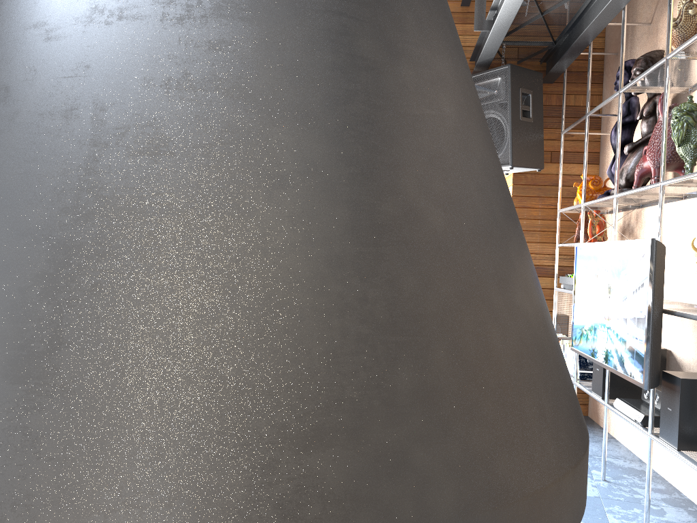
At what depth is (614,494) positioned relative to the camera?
10.2ft

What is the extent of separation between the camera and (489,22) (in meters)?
3.79

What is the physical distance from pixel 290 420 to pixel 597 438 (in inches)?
162

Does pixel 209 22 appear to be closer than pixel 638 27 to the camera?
Yes

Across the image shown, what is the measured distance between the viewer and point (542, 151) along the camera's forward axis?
170 inches

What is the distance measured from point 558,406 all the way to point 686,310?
2.35 m

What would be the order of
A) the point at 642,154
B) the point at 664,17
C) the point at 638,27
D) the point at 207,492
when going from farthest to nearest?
the point at 638,27, the point at 664,17, the point at 642,154, the point at 207,492

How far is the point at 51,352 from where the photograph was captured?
1.73 ft

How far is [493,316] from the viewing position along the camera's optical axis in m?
0.69

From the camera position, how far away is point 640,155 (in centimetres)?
337

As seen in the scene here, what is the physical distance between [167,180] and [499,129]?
384 centimetres

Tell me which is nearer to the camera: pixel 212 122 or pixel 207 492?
pixel 207 492

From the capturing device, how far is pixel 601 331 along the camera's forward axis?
309 centimetres

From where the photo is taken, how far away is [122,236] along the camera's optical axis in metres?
0.56

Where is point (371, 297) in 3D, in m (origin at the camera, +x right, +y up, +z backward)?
(0.02, -0.04, -0.60)

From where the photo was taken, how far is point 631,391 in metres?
3.39

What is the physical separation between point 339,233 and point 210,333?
160 millimetres

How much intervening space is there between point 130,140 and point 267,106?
14 centimetres

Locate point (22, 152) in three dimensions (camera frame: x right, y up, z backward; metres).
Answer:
(-0.33, 0.11, -0.61)

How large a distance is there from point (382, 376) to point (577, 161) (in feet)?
14.9

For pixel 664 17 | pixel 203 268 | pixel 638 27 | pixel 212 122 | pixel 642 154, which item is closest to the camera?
pixel 203 268

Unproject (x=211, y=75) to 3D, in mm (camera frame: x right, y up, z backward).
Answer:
(-142, 191, -624)

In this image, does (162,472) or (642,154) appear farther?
(642,154)
